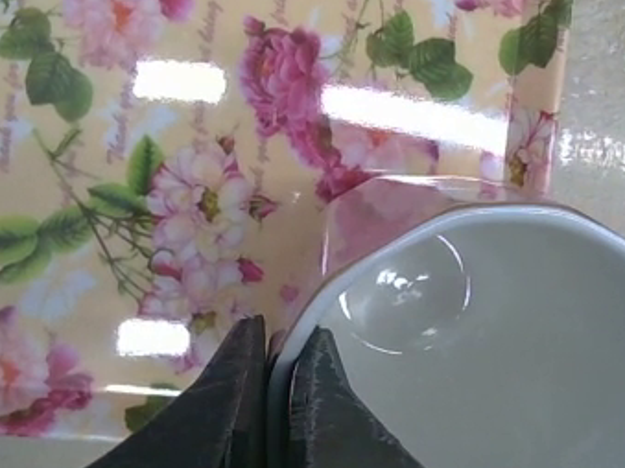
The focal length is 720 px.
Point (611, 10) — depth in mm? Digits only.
241
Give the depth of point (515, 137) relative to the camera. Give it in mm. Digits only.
236
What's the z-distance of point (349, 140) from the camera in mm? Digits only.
233
